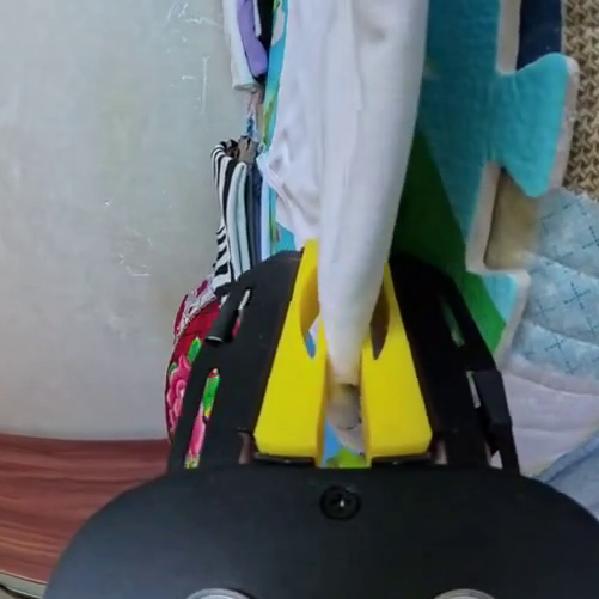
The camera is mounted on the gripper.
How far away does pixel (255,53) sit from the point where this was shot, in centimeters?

Around 60.4 centimeters.

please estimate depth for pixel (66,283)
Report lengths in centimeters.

Around 117.2 centimeters.

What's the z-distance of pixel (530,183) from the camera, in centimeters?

Around 9.6 centimeters.

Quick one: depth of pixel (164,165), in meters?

Around 1.037 meters.

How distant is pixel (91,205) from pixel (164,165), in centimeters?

Around 30.5 centimeters.

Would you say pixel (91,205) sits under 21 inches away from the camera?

No.

